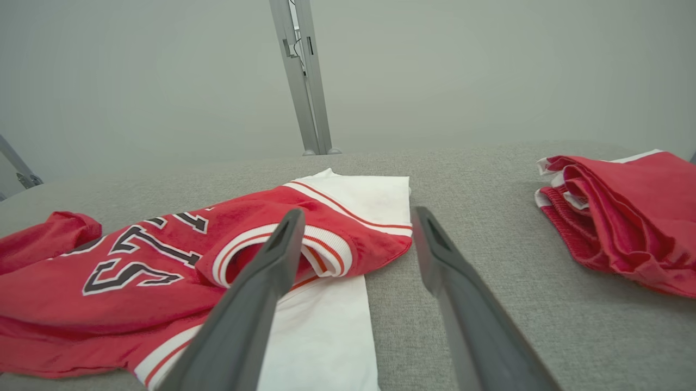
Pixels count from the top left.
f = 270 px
which is deeper point 527,202 or the metal post located at 299,83
Answer:
metal post located at 299,83
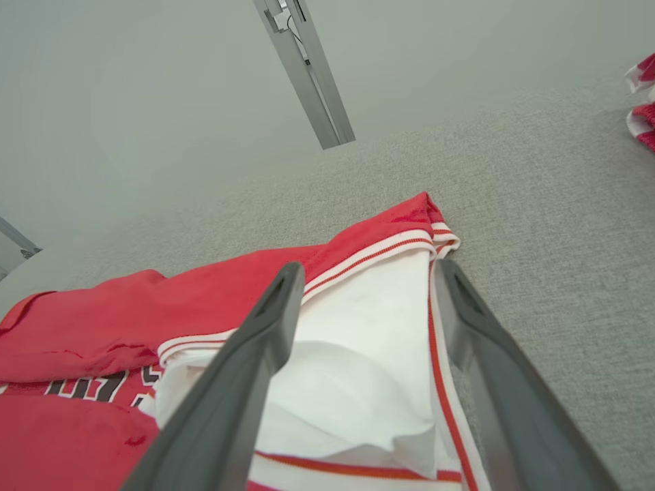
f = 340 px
which is deeper the pale metal bar located at 300,67 or point 252,406
Answer:
pale metal bar located at 300,67
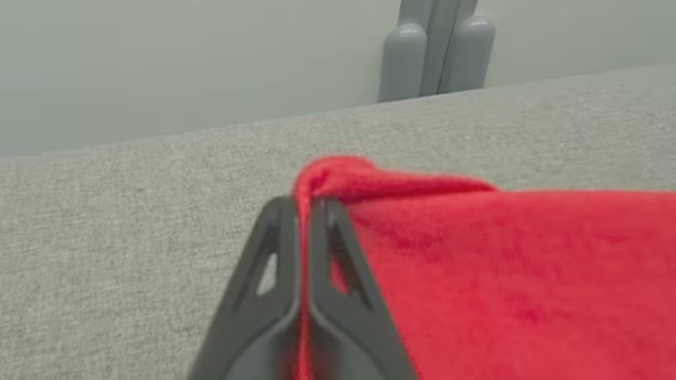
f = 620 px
which is deeper point 211,260 or point 173,38
Answer:
point 173,38
